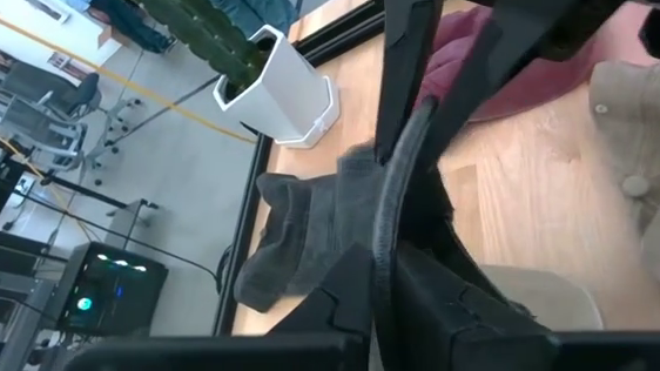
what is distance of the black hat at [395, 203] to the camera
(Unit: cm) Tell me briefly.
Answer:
Close to 10 centimeters.
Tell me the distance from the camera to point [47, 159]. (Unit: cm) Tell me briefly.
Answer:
About 379 centimeters.
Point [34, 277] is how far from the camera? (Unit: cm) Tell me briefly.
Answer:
Close to 227 centimeters.
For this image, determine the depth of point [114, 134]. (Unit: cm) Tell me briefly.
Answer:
Looks like 489 centimeters.
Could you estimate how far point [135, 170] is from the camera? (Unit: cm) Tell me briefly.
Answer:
About 396 centimeters from the camera.
